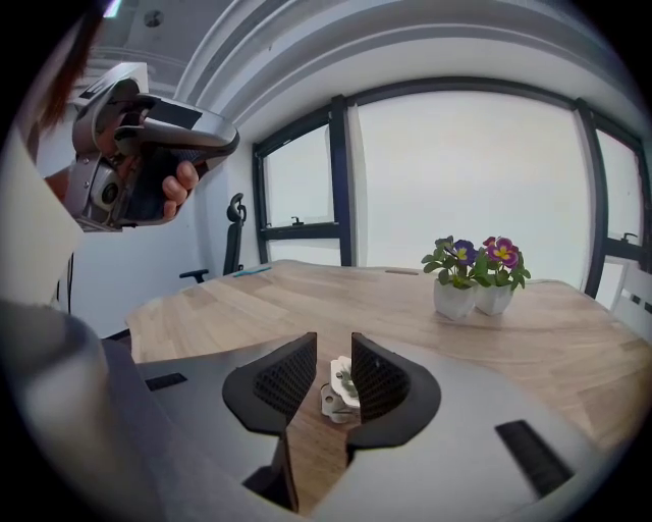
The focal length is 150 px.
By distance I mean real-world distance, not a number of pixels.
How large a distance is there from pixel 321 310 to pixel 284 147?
4.409 ft

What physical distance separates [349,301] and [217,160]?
1.171ft

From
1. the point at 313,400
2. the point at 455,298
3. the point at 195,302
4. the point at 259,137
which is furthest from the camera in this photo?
the point at 259,137

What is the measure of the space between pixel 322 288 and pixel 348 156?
816mm

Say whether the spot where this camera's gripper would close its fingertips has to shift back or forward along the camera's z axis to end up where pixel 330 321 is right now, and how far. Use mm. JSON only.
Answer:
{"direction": "forward", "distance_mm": 183}

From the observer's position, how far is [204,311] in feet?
1.057

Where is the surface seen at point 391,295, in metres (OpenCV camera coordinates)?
(0.156, 0.093, 0.378)

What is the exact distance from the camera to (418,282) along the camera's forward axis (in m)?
0.432

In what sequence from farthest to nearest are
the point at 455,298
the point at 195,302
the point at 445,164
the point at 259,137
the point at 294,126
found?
the point at 259,137
the point at 294,126
the point at 445,164
the point at 195,302
the point at 455,298

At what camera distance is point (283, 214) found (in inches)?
50.24

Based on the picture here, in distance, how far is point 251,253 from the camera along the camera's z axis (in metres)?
1.335

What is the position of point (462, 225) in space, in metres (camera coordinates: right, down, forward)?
(0.699, -0.179, 0.667)

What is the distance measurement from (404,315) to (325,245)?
869mm

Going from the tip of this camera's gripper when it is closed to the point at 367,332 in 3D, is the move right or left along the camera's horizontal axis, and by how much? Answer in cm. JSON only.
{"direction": "right", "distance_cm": 6.9}

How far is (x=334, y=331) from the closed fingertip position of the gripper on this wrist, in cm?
17.1

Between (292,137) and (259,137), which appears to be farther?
(259,137)

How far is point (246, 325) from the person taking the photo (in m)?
0.278

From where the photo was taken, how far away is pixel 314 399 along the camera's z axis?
137 mm

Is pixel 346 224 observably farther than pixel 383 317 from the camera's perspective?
Yes

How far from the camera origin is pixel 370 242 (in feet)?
3.212

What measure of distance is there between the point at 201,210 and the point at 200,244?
0.391 metres

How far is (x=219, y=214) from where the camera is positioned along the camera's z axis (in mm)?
1283

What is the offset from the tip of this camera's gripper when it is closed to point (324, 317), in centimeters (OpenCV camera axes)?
(-0.7, 6.7, 19.8)

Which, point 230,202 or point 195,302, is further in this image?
point 230,202

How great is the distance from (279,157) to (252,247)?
84.1cm

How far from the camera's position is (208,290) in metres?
0.463

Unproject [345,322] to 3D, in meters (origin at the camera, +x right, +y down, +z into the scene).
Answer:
(0.028, 0.123, 0.283)
